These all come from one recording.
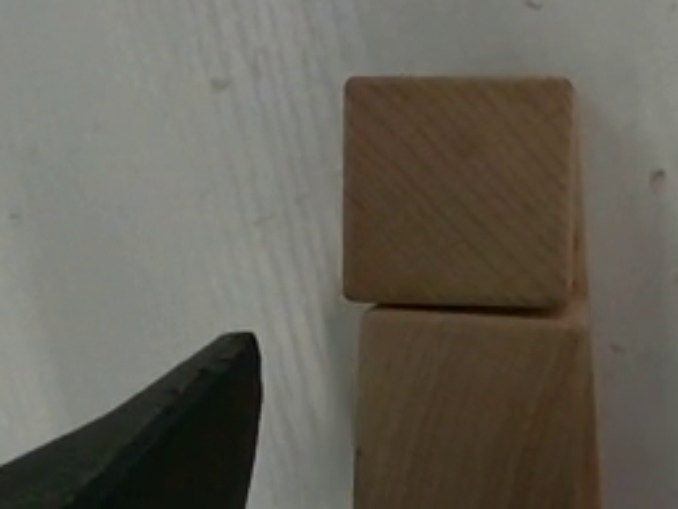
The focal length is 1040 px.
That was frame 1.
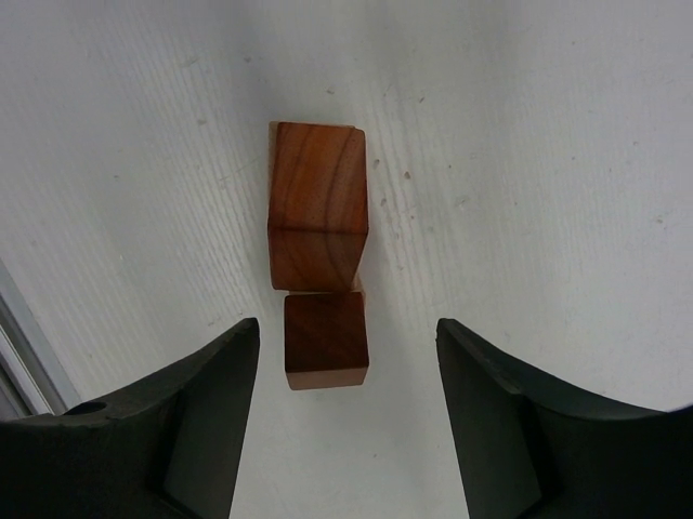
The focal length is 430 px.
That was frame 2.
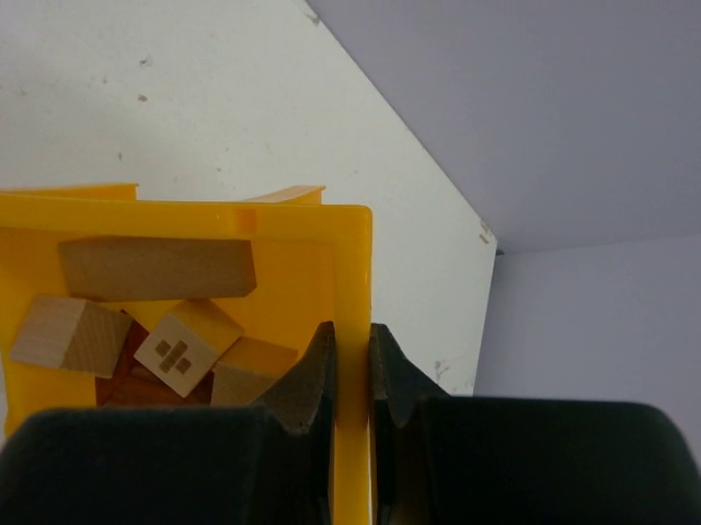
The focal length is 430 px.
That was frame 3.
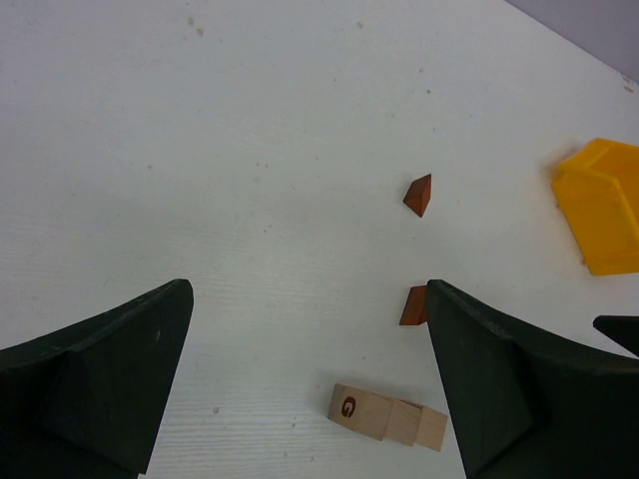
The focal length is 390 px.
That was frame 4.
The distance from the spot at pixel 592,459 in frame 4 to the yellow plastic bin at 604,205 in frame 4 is 22.2 inches.
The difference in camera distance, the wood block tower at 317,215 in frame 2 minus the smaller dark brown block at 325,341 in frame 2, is -1.2 inches.
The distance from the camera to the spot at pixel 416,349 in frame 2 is 8.7 inches.
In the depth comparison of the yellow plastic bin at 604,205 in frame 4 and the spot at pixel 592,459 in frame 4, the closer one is the spot at pixel 592,459 in frame 4.
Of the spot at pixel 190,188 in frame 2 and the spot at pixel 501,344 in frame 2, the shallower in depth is the spot at pixel 190,188 in frame 2.
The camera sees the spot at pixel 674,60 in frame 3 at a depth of 15.3 inches.
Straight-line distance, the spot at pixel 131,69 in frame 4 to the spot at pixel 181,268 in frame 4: 6.6 inches.
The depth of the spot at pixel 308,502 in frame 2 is 9.5 inches.
